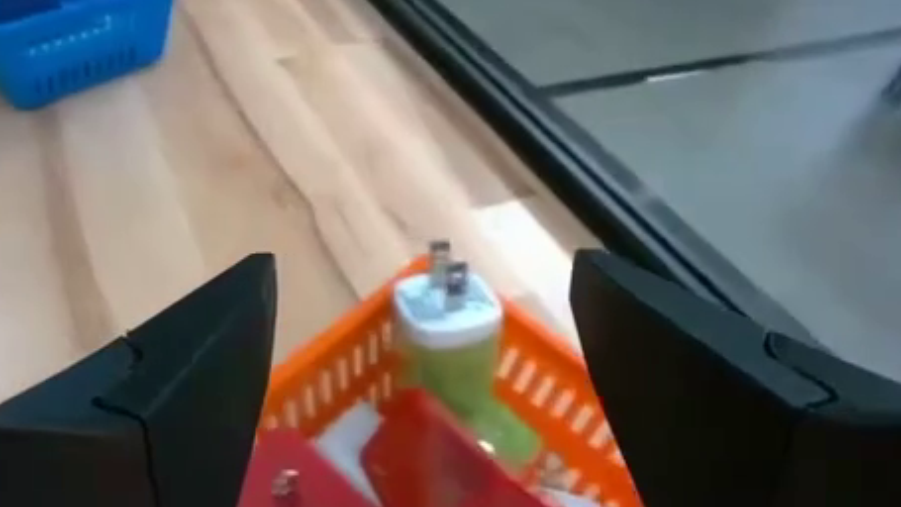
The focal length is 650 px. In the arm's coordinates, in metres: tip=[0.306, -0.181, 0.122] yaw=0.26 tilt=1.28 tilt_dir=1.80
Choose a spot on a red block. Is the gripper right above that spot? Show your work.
Red block: pixel (412, 458)
Spot straight below the gripper: (391, 505)
Gap right in the image: about 0.005 m
Gap up in the image: about 0.011 m
Image right, in the arm's axes = (cos(yaw), sin(yaw)) = (cos(0.26), sin(0.26)) = (0.966, 0.257)
Image up, in the arm's axes = (-sin(yaw), cos(yaw)) = (-0.257, 0.966)
Move = gap right * image right + gap up * image up = 0.005 * (0.966, 0.257) + 0.011 * (-0.257, 0.966) = (0.002, 0.012) m
Goal = tip + move = (0.306, -0.181) + (0.002, 0.012) = (0.308, -0.169) m
Distance to move = sqrt(0.002^2 + 0.012^2) = 0.012 m
Lined up (within 0.02 m)? 0.012 < 0.02, so yes
